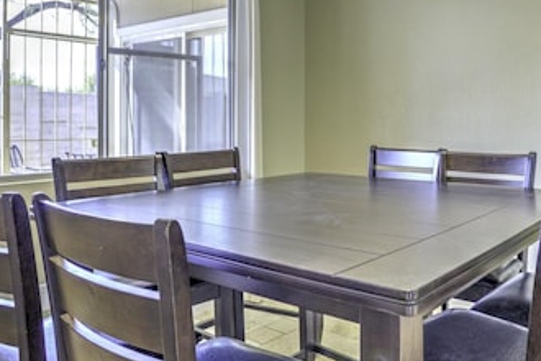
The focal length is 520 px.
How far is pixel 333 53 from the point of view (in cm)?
387

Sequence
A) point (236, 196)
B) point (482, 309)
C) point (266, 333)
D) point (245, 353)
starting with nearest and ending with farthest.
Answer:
1. point (245, 353)
2. point (482, 309)
3. point (236, 196)
4. point (266, 333)

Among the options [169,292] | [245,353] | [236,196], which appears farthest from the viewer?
[236,196]

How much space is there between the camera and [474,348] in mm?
1226

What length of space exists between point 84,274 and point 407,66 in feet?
9.44

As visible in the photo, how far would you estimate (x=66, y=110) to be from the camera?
9.74 feet

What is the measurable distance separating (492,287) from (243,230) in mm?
1133

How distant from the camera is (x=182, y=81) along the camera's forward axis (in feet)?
11.3

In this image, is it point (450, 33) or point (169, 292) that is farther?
point (450, 33)

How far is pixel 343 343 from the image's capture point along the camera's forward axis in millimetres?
2761

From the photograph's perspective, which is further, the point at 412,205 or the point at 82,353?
the point at 412,205

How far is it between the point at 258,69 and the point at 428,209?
7.26ft

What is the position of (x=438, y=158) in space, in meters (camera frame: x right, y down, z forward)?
(0.75, -0.10, 2.25)

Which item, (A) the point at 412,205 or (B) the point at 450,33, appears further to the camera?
(B) the point at 450,33

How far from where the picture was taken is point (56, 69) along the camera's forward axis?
292 cm

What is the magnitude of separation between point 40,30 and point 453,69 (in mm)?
2357

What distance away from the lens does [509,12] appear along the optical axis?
2.89 metres

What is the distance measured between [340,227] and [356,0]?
276cm

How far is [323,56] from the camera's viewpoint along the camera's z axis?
3.94 metres

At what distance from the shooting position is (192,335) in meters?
0.87

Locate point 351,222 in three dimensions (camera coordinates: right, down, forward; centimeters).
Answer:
(22, 11, 142)

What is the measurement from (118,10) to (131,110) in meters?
0.57

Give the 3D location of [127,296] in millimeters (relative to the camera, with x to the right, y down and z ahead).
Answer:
(-222, 181, 926)
